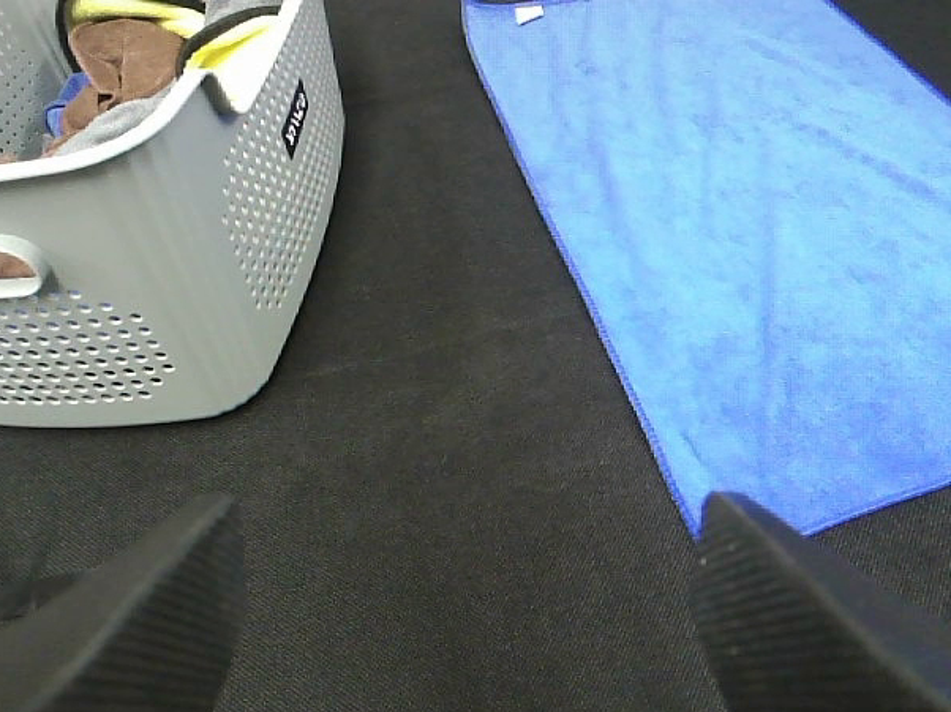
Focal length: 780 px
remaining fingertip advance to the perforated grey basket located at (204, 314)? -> about 0.253m
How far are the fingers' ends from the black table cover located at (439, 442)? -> about 0.308m
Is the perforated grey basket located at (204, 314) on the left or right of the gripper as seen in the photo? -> left
